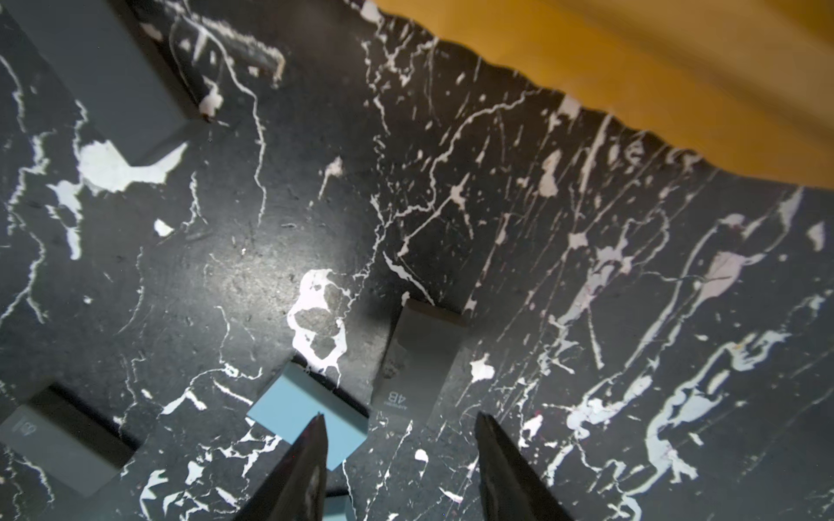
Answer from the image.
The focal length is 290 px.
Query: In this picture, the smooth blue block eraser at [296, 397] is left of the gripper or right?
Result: Left.
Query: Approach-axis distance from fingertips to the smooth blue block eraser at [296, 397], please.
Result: 0.017 meters.
